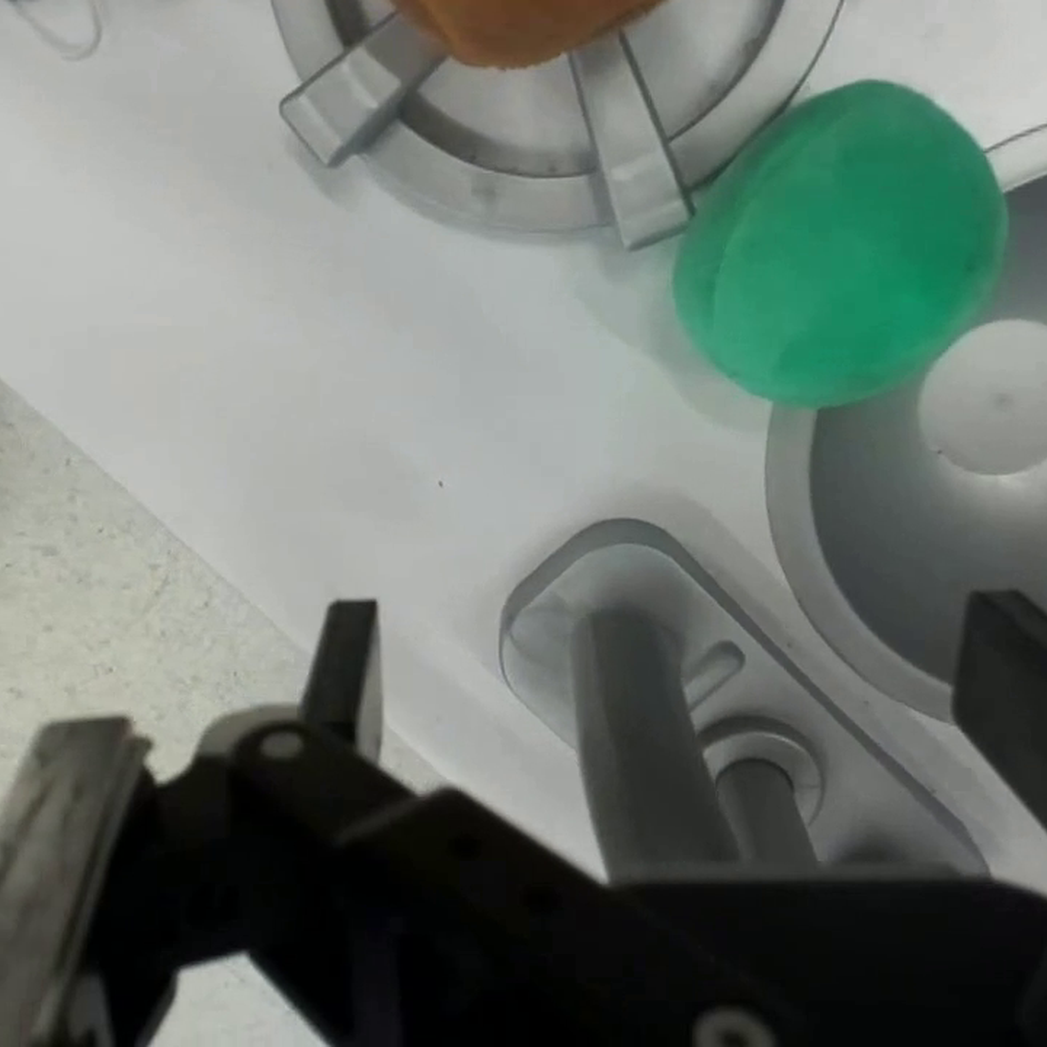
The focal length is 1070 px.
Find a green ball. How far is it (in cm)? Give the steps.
Pixel: (841, 256)
Endpoints: (744, 152), (943, 351)
Span in pixels = √((943 − 744)² + (351 − 152)²) = 281 px
Physical span ≈ 6.0 cm
Distance from the camera = focal length × physical span ÷ span in pixels = 1070 × 6.0 ÷ 281 = 22.8 cm
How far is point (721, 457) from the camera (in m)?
0.290
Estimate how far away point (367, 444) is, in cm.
29.8
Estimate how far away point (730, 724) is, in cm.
29.5
